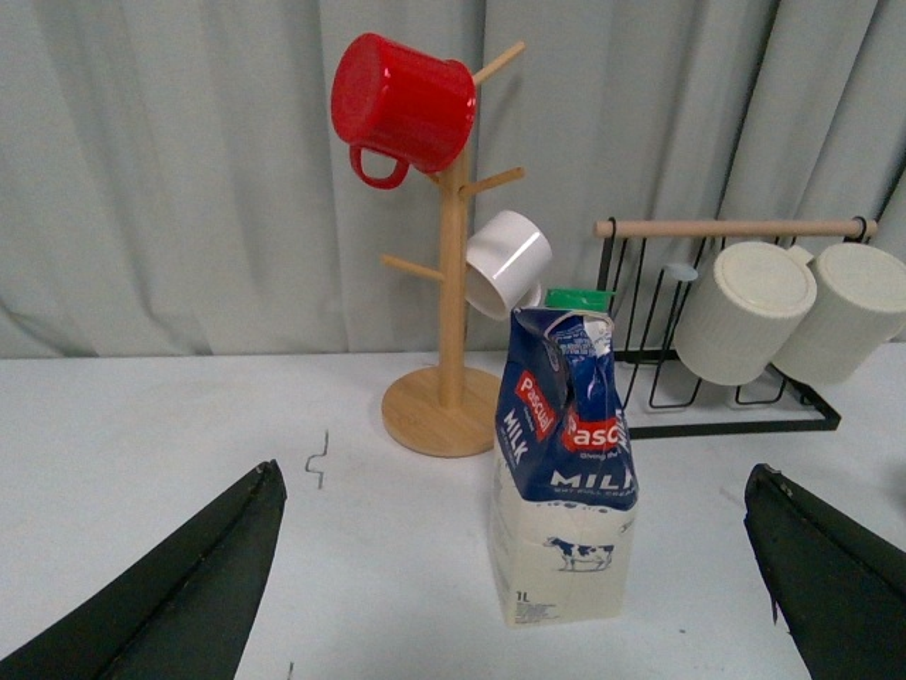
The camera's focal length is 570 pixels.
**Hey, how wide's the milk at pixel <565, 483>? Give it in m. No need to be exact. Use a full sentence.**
To fit around the milk at pixel <565, 483>, the fingers should spread 0.08 metres.

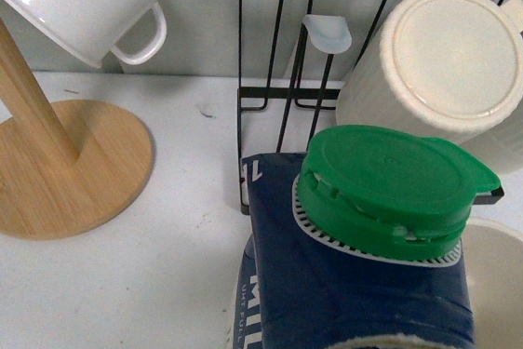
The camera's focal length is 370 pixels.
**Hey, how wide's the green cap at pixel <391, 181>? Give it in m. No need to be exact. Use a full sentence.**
To fit around the green cap at pixel <391, 181>, the fingers should spread 0.04 metres.

